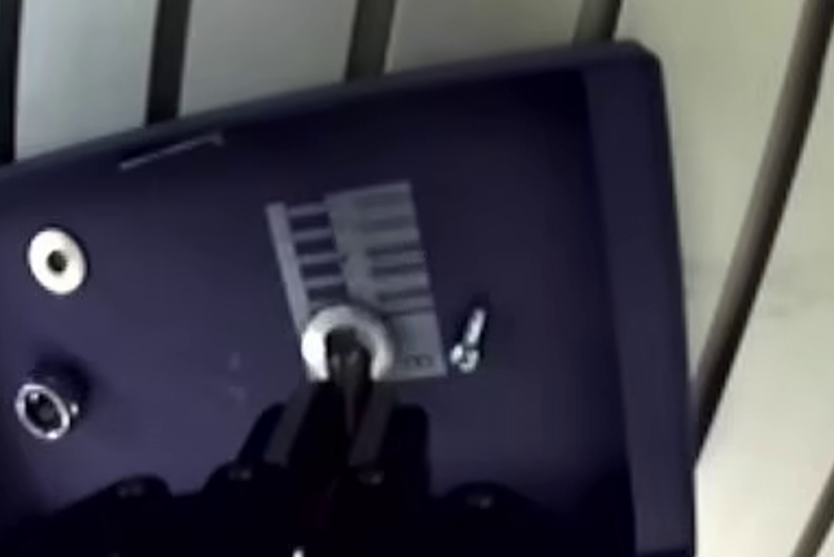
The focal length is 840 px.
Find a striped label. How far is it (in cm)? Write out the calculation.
Location: (346, 234)
Opposite edges: (288, 302), (426, 276)
Size in pixels = sqrt((426 - 288)^2 + (302 - 276)^2) = 140 px
True size ≈ 3.5 cm
Distance from the camera = focal length * true size / size in pixels = 840 * 3.5 / 140 = 21.0 cm
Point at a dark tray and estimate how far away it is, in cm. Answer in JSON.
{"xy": [518, 140], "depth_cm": 18.5}
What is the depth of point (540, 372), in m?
0.21
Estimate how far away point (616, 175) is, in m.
0.16
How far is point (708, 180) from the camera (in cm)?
19.2
